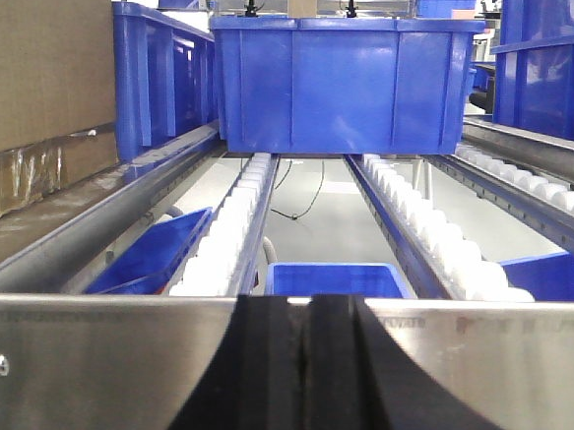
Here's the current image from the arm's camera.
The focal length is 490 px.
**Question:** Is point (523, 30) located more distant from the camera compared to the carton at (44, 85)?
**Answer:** Yes

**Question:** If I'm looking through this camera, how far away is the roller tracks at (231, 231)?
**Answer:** 35.8 centimetres

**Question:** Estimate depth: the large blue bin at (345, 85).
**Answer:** 64.2 centimetres

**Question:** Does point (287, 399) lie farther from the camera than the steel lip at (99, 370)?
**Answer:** No

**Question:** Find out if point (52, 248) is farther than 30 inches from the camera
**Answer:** No

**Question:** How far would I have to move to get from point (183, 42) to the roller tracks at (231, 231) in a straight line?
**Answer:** 44.1 centimetres

